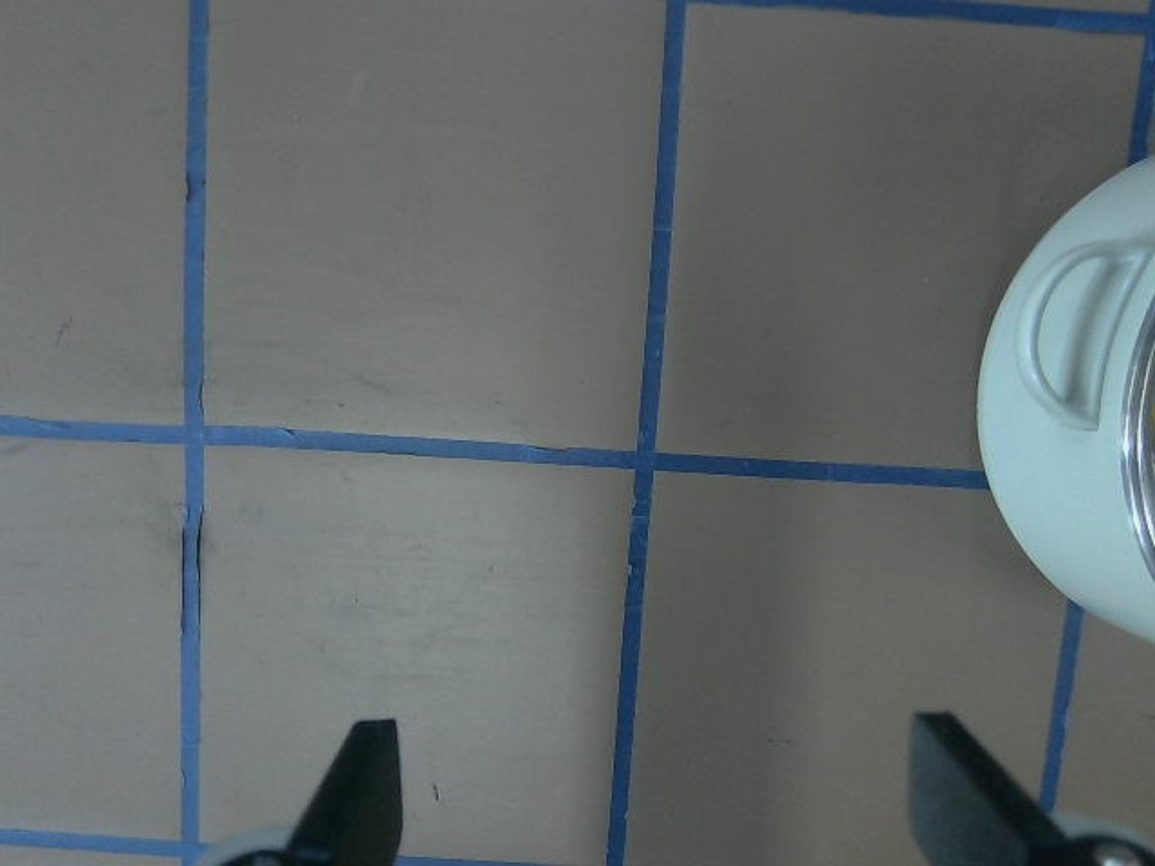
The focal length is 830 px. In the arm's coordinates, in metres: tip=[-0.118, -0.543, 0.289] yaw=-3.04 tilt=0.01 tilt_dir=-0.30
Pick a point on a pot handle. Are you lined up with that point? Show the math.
Pot handle: at (1125, 257)
Going straight down, the gripper lands at: (610, 487)
Offset right in the image ~ 0.202 m
Offset up in the image ~ 0.108 m
Image right, in the arm's axes = (cos(yaw), sin(yaw)) = (cos(-3.04), sin(-3.04)) = (-0.995, -0.101)
Image up, in the arm's axes = (-sin(yaw), cos(yaw)) = (0.101, -0.995)
Move = offset right * image right + offset up * image up = 0.202 * (-0.995, -0.101) + 0.108 * (0.101, -0.995) = (-0.190, -0.128) m
New position = tip + move = (-0.118, -0.543) + (-0.190, -0.128) = (-0.308, -0.671) m
Length of the move = sqrt((-0.190)**2 + (-0.128)**2) = 0.229 m
Lined up (within 0.02 m)? 0.229 >= 0.02, so no
